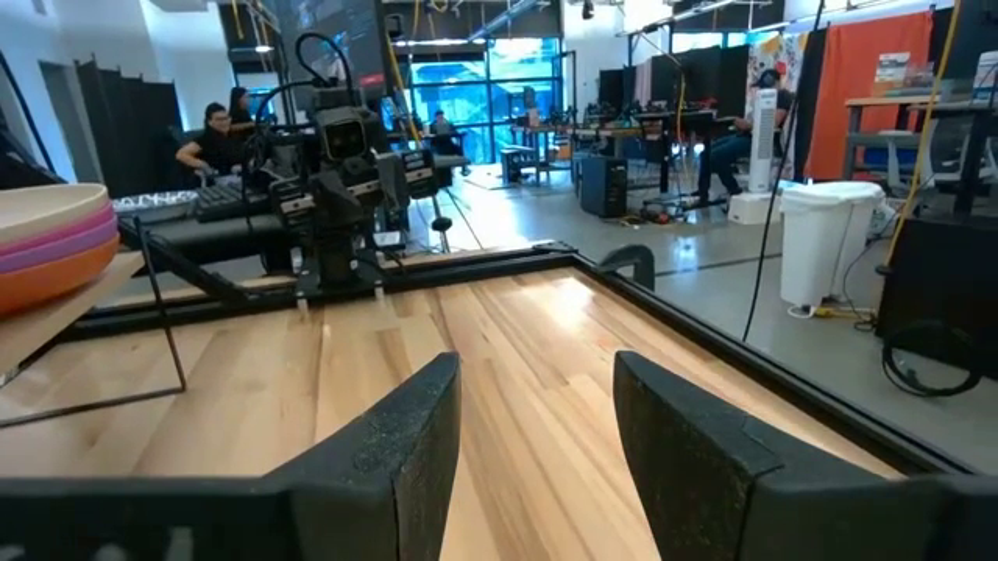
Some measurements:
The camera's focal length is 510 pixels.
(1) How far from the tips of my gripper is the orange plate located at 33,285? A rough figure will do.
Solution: 0.35 m.
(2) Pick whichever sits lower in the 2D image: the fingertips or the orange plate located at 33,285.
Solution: The fingertips.
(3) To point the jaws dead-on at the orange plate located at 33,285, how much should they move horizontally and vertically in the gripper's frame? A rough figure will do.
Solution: Left: 0.29 m, down: 0.05 m.
